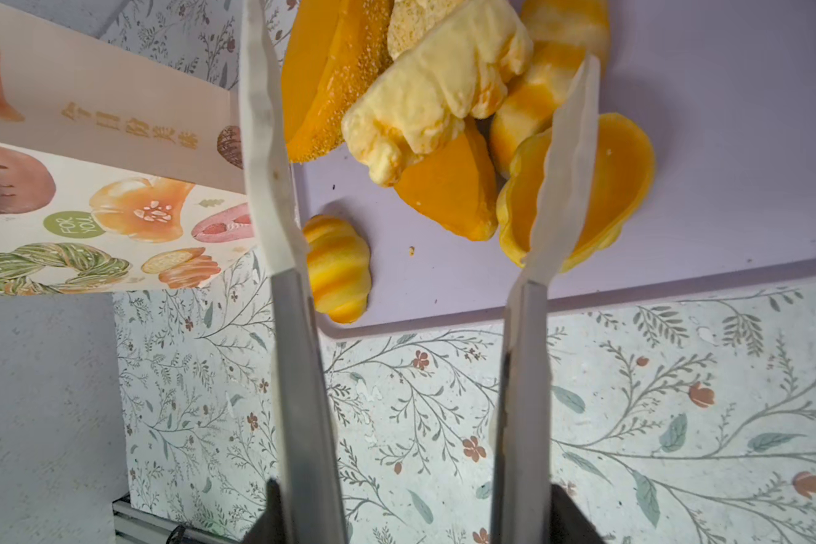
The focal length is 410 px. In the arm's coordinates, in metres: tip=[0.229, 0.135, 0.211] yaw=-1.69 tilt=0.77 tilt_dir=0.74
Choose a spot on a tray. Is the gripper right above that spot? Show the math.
Tray: at (734, 72)
Where the gripper would land: (420, 507)
Gap right in the picture ≈ 0.063 m
Gap up in the picture ≈ 0.149 m
Picture right, in the arm's axes = (cos(yaw), sin(yaw)) = (cos(-1.69), sin(-1.69)) = (-0.119, -0.993)
Picture up, in the arm's axes = (-sin(yaw), cos(yaw)) = (0.993, -0.119)
Move = gap right × picture right + gap up × picture up = 0.063 × (-0.119, -0.993) + 0.149 × (0.993, -0.119) = (0.140, -0.080) m
New position = tip + move = (0.229, 0.135) + (0.140, -0.080) = (0.369, 0.055) m
Distance to move = √(0.140² + (-0.080)²) = 0.161 m
Lined up (within 0.02 m)? 0.161 ≥ 0.02, so no
